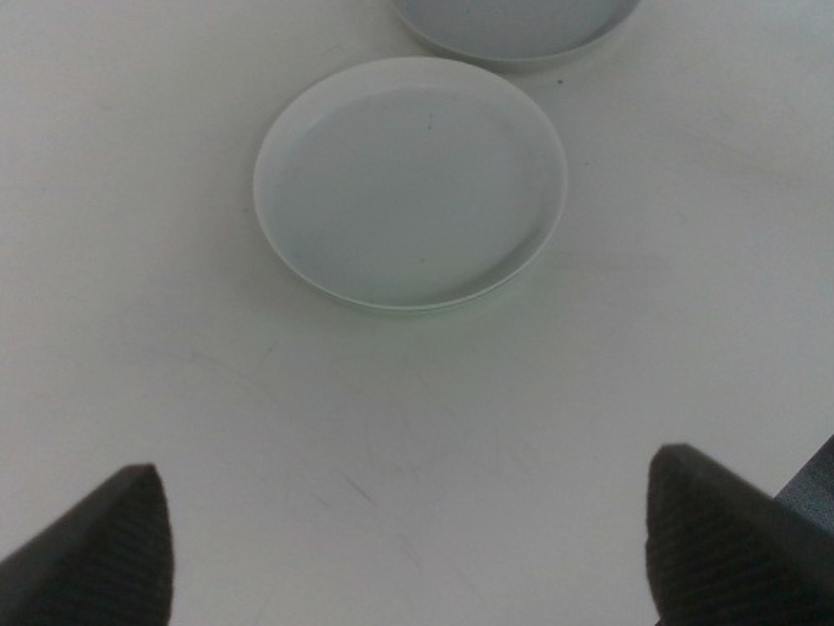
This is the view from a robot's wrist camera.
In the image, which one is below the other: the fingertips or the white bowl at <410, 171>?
The fingertips
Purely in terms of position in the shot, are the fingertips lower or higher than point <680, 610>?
Higher
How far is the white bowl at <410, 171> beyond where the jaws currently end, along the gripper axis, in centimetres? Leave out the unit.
40.7
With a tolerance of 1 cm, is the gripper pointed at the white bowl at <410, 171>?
No
